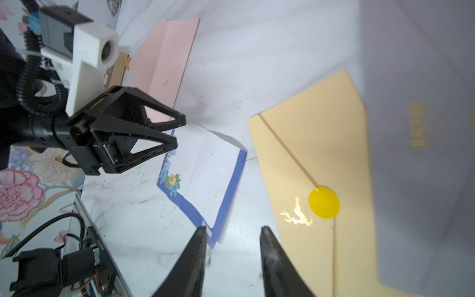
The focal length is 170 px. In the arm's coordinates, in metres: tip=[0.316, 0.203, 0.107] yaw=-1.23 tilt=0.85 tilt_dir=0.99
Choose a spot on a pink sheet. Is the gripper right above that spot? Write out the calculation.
Pink sheet: pixel (167, 69)
Going straight down, the gripper lands at: (286, 209)
Error right in the picture ≈ -0.225 m
Error up in the picture ≈ 0.226 m
Picture right, in the arm's axes = (cos(yaw), sin(yaw)) = (cos(-1.23), sin(-1.23)) = (0.334, -0.942)
Picture up, in the arm's axes = (-sin(yaw), cos(yaw)) = (0.942, 0.334)
Move = error right × picture right + error up × picture up = -0.225 × (0.334, -0.942) + 0.226 × (0.942, 0.334) = (0.138, 0.287) m
Goal = tip + move = (0.316, 0.203) + (0.138, 0.287) = (0.454, 0.490) m
Length of the move = √(0.138² + 0.287²) = 0.318 m
Lined up (within 0.02 m)? 0.318 ≥ 0.02, so no
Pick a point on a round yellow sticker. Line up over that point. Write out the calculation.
Round yellow sticker: pixel (323, 203)
Going straight down, the gripper lands at: (286, 209)
Error right in the picture ≈ 0.035 m
Error up in the picture ≈ 0.009 m
Picture right, in the arm's axes = (cos(yaw), sin(yaw)) = (cos(-1.23), sin(-1.23)) = (0.334, -0.942)
Picture up, in the arm's axes = (-sin(yaw), cos(yaw)) = (0.942, 0.334)
Move = error right × picture right + error up × picture up = 0.035 × (0.334, -0.942) + 0.009 × (0.942, 0.334) = (0.020, -0.030) m
Goal = tip + move = (0.316, 0.203) + (0.020, -0.030) = (0.336, 0.173) m
Length of the move = √(0.020² + (-0.030)²) = 0.036 m
Lined up before the move (within 0.02 m)? 0.036 ≥ 0.02, so no
